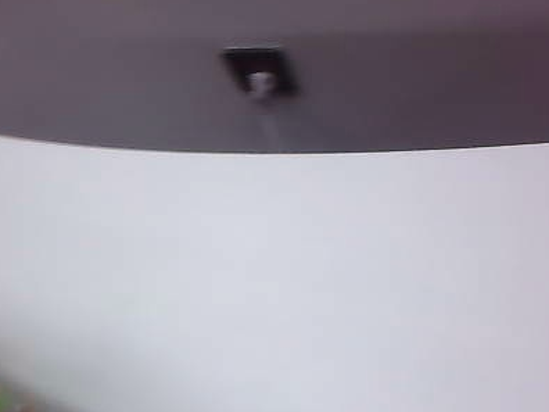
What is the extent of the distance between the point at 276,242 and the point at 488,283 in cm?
11.7

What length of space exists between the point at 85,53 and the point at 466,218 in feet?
2.541

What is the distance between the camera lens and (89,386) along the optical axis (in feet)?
1.179

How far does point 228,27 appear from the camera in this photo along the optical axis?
828 mm

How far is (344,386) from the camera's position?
31.6cm

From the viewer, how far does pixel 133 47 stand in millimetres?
919

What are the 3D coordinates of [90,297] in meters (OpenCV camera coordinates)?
(-0.117, 0.059, 0.393)

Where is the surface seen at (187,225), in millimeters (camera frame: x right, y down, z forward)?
(-55, 12, 400)

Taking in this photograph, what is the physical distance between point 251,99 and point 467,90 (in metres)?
0.304

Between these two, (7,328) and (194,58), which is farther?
(194,58)

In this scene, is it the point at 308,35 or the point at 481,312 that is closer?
the point at 481,312

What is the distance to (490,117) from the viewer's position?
84.6 centimetres

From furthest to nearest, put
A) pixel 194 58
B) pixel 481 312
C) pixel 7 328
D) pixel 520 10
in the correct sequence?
pixel 194 58
pixel 520 10
pixel 7 328
pixel 481 312

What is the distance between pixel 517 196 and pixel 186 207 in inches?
7.66

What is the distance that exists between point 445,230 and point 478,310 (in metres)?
0.047

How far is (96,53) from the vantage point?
95.8cm

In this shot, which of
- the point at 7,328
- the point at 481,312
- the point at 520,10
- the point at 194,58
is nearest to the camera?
the point at 481,312

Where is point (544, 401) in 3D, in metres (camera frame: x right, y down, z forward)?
(0.118, 0.087, 0.287)

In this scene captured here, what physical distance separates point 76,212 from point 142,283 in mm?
87

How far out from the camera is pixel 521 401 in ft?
0.951

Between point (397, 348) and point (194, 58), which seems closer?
point (397, 348)

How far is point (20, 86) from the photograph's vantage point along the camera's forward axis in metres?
1.102

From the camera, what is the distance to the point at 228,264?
0.375 meters
